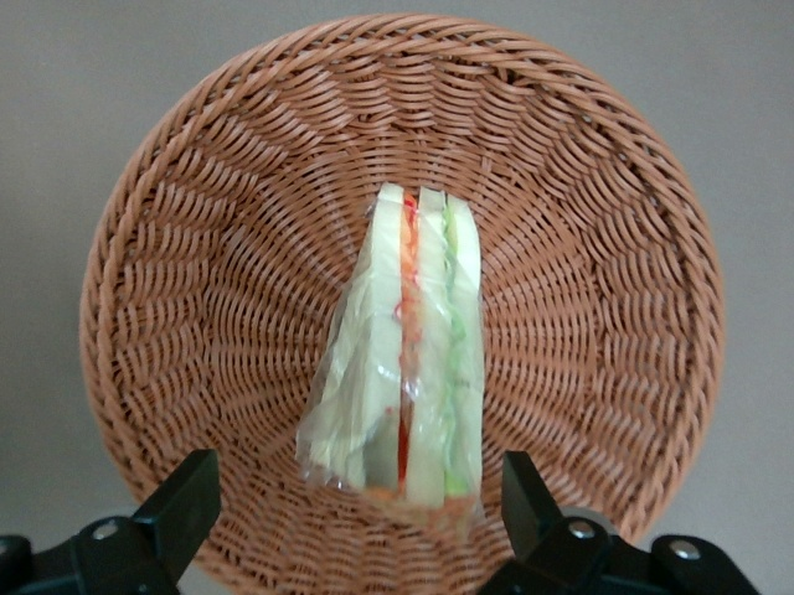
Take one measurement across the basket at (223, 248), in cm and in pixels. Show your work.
Real span ~ 29.0 cm
Edge pixels: (81, 304), (722, 304)
Span in the image = 722 - 81 = 641 px
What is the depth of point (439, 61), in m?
0.21
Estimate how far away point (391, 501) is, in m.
0.16
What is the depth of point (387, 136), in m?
0.25
